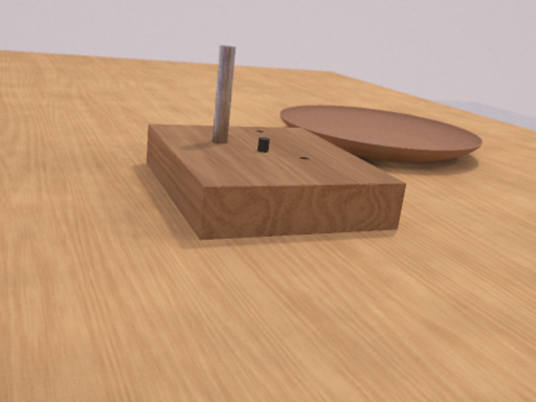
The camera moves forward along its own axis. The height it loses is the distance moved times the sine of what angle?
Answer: 18°.
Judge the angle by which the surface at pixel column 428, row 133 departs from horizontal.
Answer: 26°.
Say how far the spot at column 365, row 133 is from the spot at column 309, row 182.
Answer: 28 cm.
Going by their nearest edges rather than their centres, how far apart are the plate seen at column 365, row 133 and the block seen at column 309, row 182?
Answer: 3 cm.
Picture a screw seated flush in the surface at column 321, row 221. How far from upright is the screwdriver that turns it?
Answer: 90°.
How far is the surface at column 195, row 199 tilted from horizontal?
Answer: 90°.
